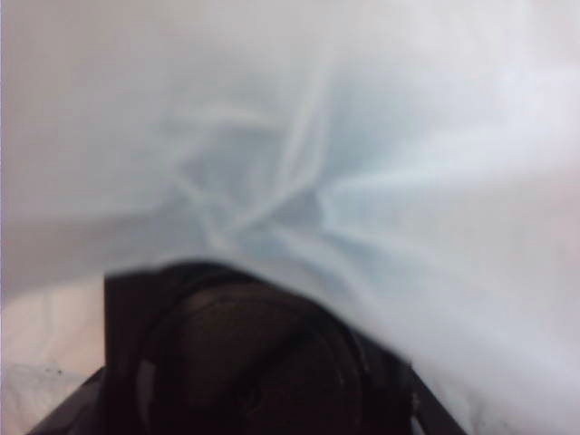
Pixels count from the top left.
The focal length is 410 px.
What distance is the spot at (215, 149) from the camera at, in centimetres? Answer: 24.5 centimetres
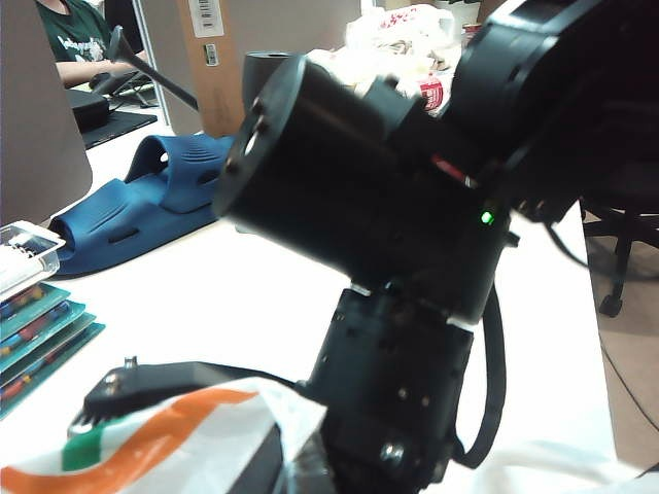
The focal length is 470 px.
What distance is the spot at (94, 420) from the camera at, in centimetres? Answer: 14.4 centimetres
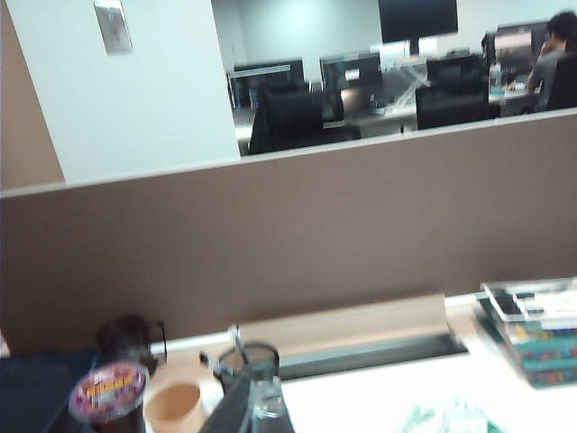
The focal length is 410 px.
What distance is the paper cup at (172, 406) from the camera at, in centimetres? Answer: 53.8 centimetres
